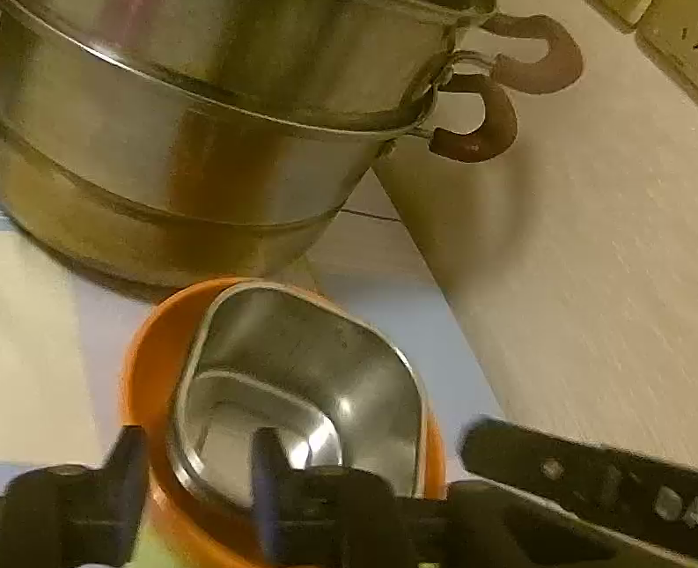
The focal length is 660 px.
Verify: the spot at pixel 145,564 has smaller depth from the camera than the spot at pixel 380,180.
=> Yes
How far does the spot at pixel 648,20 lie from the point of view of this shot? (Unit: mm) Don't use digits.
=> Three hundred ninety millimetres
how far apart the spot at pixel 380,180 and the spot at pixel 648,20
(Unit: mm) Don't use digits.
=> Two hundred eighty-nine millimetres
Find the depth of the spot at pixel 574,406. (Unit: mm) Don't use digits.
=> Four hundred thirty-five millimetres
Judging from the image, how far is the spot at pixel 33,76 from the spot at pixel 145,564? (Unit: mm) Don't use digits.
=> Two hundred thirty-two millimetres
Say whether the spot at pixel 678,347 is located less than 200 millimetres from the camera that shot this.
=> No
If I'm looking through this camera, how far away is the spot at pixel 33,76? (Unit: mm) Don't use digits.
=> Two hundred sixty-nine millimetres
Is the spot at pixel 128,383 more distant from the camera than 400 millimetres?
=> No
